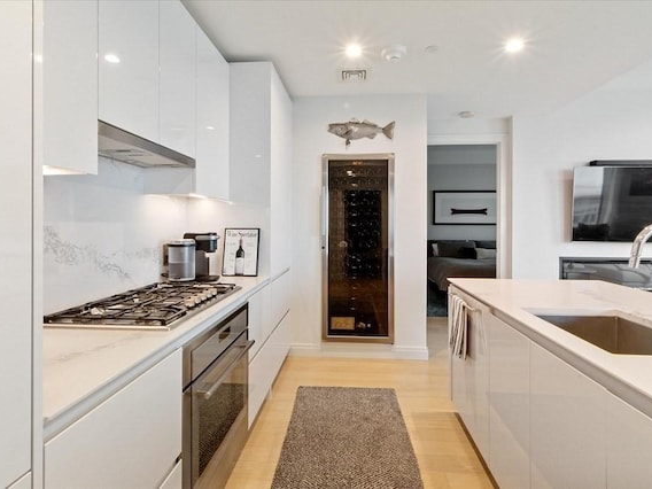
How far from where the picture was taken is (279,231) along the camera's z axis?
295 cm

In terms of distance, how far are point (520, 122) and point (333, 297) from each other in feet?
9.36

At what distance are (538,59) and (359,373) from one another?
9.30 feet

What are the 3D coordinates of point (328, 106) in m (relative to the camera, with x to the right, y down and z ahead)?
(0.03, -1.31, 3.41)

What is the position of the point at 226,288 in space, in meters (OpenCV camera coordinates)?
(-0.53, 0.24, 1.95)

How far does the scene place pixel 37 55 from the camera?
0.64 meters

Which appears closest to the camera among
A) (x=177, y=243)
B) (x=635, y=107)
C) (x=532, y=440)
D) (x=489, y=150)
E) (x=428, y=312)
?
(x=532, y=440)

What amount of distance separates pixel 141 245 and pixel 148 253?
0.28 ft

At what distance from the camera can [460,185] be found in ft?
23.1

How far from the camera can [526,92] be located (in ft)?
10.7

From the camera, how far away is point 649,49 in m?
2.44

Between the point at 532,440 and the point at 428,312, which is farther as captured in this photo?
the point at 428,312

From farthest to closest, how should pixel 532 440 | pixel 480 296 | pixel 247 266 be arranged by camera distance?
1. pixel 247 266
2. pixel 480 296
3. pixel 532 440

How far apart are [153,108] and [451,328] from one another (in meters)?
1.99

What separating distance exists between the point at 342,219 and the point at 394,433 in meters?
1.90

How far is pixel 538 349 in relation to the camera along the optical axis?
1.19m

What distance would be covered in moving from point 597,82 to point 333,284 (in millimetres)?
2887

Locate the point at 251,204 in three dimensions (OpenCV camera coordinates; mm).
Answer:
(-543, -292, 2664)

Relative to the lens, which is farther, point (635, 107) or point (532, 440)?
point (635, 107)

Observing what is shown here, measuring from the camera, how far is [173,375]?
119 cm

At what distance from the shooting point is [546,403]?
114cm

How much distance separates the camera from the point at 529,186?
3930 millimetres
